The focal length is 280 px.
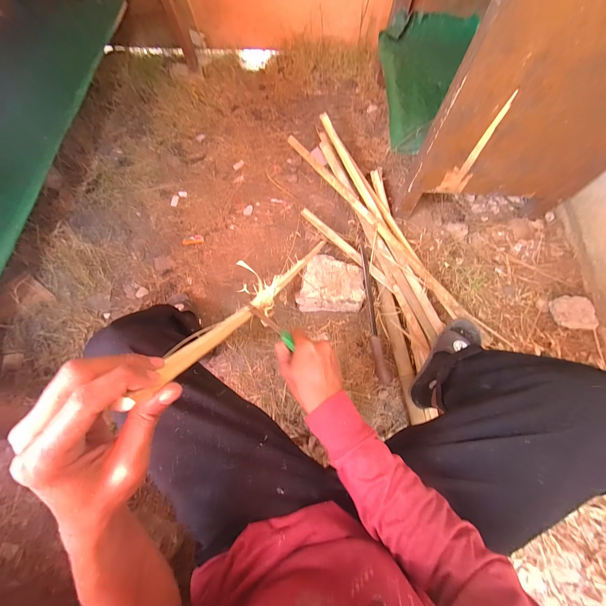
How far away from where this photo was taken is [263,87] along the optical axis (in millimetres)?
1357

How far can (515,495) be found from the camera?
12.02 inches

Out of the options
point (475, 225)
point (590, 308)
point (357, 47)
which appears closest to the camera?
point (590, 308)

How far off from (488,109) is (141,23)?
1678mm

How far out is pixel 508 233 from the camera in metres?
1.013

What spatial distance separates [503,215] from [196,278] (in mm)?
1172

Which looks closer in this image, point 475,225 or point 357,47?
point 475,225

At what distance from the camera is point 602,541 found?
2.090 feet

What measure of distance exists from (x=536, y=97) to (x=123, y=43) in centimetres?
180.1

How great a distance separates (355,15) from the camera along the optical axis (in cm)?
129.5

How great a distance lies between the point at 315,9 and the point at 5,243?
148.2 cm

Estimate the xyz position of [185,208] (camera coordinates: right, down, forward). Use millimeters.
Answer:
(-451, -364, 1093)

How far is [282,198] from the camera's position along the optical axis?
1.099 metres

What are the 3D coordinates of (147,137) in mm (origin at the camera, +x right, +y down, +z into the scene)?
(-664, -708, 1214)

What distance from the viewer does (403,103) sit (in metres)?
0.947

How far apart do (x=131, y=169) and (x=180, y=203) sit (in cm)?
27.4

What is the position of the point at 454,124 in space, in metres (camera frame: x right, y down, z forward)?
(0.367, -0.434, 0.688)

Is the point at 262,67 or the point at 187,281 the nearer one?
the point at 187,281

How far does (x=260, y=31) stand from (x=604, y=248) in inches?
64.63

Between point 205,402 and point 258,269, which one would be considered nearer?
point 205,402

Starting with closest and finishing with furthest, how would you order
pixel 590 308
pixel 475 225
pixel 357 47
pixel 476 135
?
1. pixel 476 135
2. pixel 590 308
3. pixel 475 225
4. pixel 357 47

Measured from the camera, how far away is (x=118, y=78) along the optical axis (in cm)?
131.1

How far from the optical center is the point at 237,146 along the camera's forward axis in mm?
1206
